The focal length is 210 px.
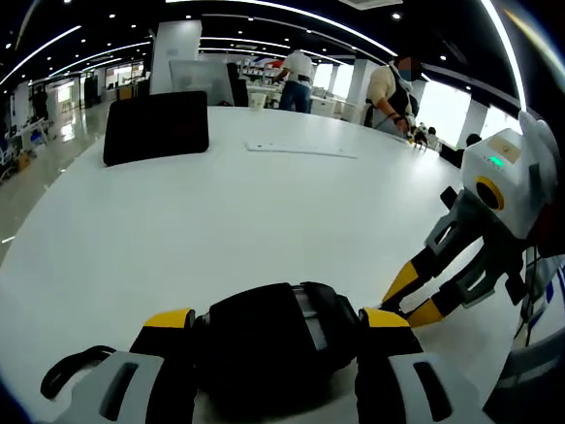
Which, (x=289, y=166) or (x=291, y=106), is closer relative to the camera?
(x=289, y=166)

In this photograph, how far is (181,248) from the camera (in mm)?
194

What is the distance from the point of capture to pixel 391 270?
22.3 cm

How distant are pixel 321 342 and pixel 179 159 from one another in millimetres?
392

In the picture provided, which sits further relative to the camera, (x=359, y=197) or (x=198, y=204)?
(x=359, y=197)

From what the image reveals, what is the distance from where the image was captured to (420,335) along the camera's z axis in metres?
0.150

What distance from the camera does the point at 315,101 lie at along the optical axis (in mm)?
3375

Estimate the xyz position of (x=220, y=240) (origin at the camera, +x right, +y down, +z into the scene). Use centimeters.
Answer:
(-6.9, 3.1, 21.9)

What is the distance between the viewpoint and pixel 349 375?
0.121 meters

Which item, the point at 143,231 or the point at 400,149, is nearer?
the point at 143,231

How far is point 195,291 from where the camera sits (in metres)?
0.160

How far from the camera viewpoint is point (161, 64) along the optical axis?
2558mm

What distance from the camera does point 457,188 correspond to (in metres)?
0.646

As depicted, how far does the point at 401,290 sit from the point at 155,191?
335 millimetres

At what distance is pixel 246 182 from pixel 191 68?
1.003 m

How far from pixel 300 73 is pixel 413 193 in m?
2.343

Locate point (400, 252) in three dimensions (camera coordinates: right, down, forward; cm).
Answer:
(16.7, 5.7, 25.1)
